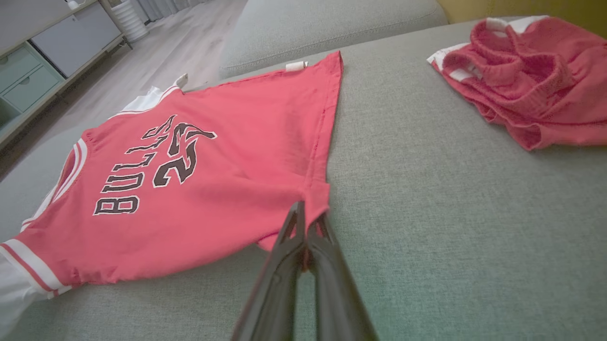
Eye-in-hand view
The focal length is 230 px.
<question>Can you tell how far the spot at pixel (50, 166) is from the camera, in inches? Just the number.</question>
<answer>14.7</answer>
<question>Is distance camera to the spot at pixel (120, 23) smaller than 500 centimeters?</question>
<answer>Yes</answer>
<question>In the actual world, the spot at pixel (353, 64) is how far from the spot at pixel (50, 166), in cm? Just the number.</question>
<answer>51.5</answer>
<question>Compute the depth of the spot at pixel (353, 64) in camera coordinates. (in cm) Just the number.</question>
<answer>31.4</answer>
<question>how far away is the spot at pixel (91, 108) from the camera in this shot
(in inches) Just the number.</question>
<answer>64.2</answer>
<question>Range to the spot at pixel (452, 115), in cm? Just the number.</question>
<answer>21.5</answer>
